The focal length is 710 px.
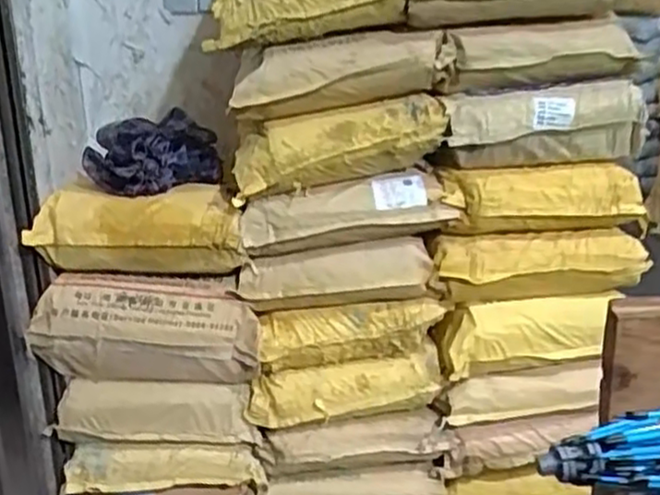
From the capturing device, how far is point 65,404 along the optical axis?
138.0cm

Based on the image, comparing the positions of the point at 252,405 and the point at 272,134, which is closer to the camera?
the point at 272,134

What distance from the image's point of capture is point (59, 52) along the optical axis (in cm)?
155.1

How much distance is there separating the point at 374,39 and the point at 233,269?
0.507 m

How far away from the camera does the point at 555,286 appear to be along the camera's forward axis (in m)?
1.470

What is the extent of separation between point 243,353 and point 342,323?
212 millimetres

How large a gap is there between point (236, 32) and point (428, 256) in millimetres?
585

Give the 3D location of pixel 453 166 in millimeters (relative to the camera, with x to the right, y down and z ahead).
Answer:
(244, -160, 1414)

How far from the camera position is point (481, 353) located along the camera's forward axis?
1448 millimetres

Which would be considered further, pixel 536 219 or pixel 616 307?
pixel 536 219

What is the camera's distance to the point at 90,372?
1412 mm

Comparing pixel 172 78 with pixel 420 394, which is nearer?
pixel 420 394

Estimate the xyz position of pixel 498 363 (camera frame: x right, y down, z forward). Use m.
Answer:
(0.342, 0.237, 1.467)

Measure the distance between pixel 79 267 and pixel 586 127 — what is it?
1.035 m

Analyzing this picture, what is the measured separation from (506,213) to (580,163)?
187 millimetres

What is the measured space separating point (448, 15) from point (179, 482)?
1058 mm

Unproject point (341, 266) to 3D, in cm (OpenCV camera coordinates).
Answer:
(2.2, 3.8, 140.9)

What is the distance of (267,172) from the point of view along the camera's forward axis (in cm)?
131.3

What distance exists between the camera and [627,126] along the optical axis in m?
1.451

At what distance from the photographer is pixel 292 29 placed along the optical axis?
1262mm

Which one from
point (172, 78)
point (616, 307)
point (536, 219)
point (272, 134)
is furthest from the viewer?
point (172, 78)

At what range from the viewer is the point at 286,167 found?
1279 millimetres

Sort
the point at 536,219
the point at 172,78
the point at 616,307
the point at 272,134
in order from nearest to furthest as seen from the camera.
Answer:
the point at 616,307
the point at 272,134
the point at 536,219
the point at 172,78
